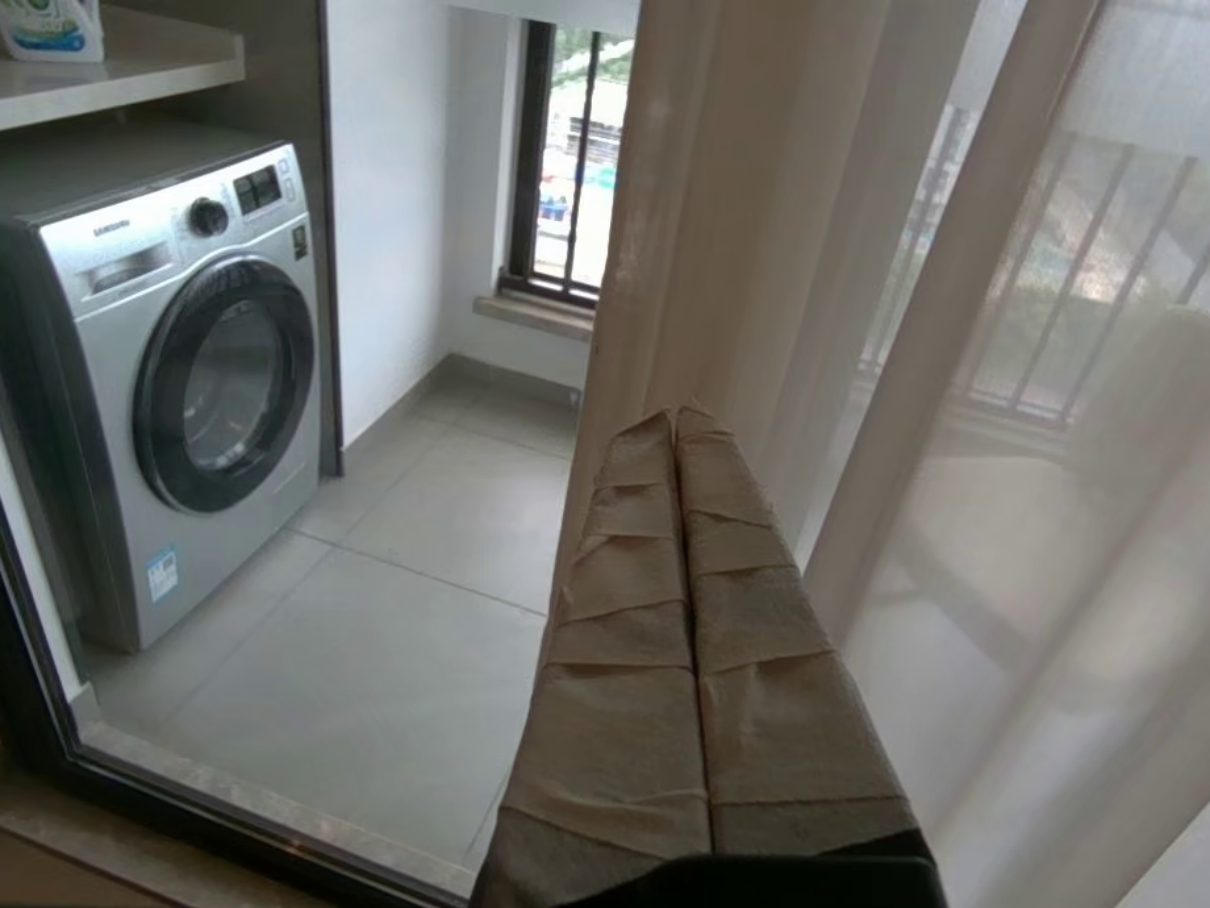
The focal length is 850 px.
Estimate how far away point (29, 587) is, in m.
1.172
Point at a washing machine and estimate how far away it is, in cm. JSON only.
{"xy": [133, 225], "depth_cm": 122.6}
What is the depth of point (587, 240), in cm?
226.4
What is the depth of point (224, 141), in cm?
144.7
